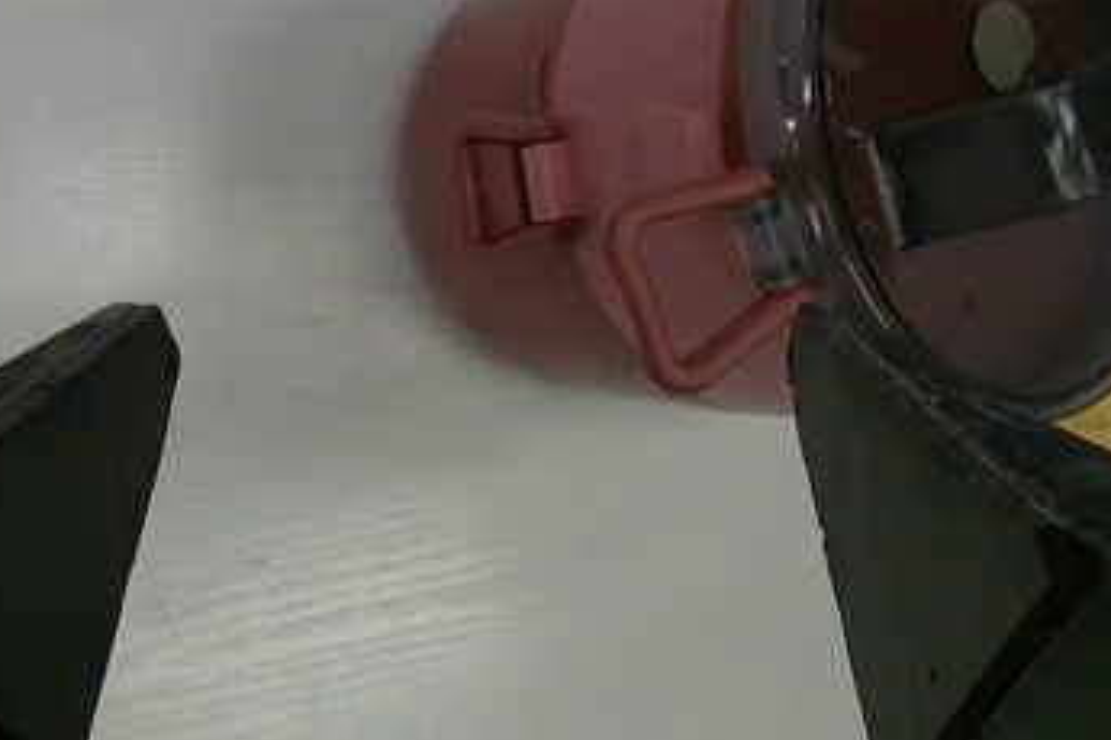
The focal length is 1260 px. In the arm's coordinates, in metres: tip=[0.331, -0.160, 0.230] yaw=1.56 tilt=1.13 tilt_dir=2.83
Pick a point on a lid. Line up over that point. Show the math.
Lid: pixel (1044, 123)
Where the gripper would land: (66, 364)
Error right in the picture ≈ 0.119 m
Error up in the picture ≈ 0.037 m
Picture right, in the arm's axes = (cos(yaw), sin(yaw)) = (cos(1.56), sin(1.56)) = (0.011, 1.000)
Picture up, in the arm's axes = (-sin(yaw), cos(yaw)) = (-1.000, 0.011)
Move = error right × picture right + error up × picture up = 0.119 × (0.011, 1.000) + 0.037 × (-1.000, 0.011) = (-0.036, 0.119) m
New position = tip + move = (0.331, -0.160) + (-0.036, 0.119) = (0.295, -0.041) m
Distance to move = √((-0.036)² + 0.119²) = 0.124 m
Lined up before moving (within 0.02 m)? 0.124 ≥ 0.02, so no
